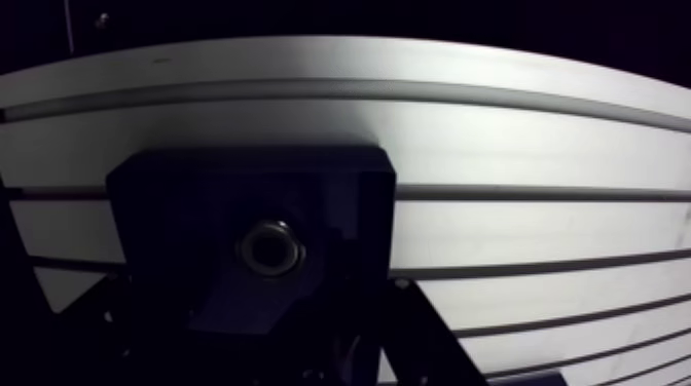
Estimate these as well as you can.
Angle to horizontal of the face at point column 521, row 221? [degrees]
0 deg
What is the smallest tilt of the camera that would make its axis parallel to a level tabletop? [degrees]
66 deg
